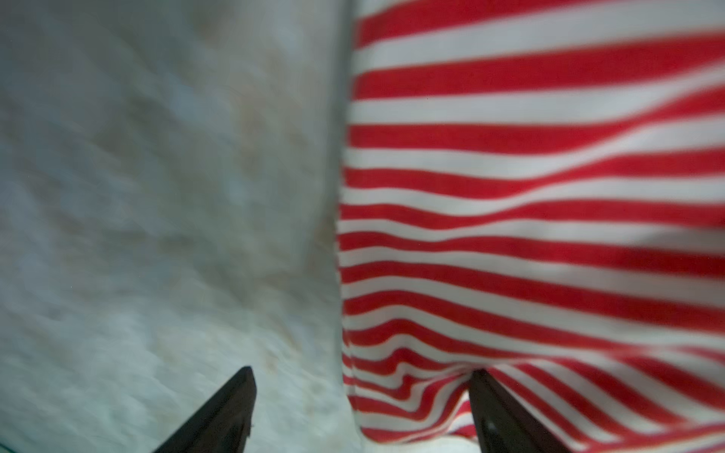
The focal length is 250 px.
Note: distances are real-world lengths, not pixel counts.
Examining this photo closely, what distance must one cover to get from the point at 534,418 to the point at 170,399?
0.18 m

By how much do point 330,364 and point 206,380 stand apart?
75 millimetres

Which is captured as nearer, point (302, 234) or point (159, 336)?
point (302, 234)

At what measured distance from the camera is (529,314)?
0.08 meters

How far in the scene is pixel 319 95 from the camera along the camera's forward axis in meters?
0.07

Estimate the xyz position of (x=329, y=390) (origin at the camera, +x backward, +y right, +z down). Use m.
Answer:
(-0.119, -0.014, 0.070)

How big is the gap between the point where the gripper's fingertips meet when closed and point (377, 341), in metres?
0.01

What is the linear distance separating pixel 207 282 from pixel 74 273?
0.234 feet

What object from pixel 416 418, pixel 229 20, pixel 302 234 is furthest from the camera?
pixel 416 418

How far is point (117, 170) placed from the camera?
8.9 centimetres

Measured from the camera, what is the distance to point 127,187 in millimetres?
91

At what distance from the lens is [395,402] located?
106 millimetres

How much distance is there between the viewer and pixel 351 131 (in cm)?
6.9

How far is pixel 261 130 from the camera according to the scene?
7.4 centimetres

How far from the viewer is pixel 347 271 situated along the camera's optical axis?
8.7cm

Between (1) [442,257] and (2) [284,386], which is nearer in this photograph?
(1) [442,257]

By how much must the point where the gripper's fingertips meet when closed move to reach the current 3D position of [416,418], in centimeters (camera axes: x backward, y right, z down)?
(-1.3, 2.5, 2.3)

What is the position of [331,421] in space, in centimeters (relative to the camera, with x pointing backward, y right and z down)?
(-12.9, -1.4, 9.1)

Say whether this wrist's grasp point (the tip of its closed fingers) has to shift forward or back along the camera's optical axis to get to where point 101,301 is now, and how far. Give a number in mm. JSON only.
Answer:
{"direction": "forward", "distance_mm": 28}

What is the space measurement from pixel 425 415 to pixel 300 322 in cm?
6.3

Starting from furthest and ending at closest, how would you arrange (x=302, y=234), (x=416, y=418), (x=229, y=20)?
1. (x=416, y=418)
2. (x=302, y=234)
3. (x=229, y=20)

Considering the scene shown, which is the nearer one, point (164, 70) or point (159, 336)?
point (164, 70)

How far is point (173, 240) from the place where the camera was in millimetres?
98

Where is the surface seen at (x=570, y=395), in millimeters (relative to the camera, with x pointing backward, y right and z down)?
(-87, 73, 53)

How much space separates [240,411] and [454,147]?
0.10 meters

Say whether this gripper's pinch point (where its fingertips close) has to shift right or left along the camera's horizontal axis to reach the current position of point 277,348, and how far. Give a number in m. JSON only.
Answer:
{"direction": "left", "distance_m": 0.035}

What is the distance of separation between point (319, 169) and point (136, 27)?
59 millimetres
